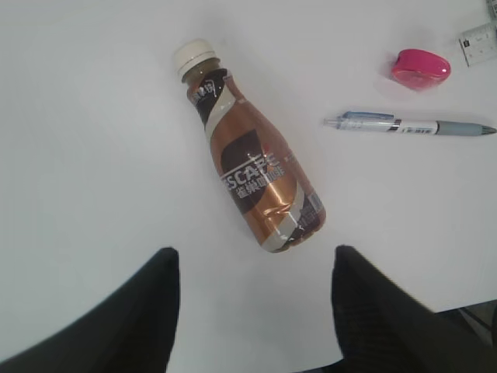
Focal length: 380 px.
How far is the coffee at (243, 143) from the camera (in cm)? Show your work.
True span ≈ 16.3 cm
Edges: (186, 44), (301, 242)
Span in the image = √((301 − 186)² + (242 − 44)²) = 229 px
Depth = focal length × true span ÷ span in the image = 380 × 16.3 ÷ 229 = 27.0 cm
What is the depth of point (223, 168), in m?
0.276
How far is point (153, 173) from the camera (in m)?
0.317
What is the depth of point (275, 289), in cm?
32.7
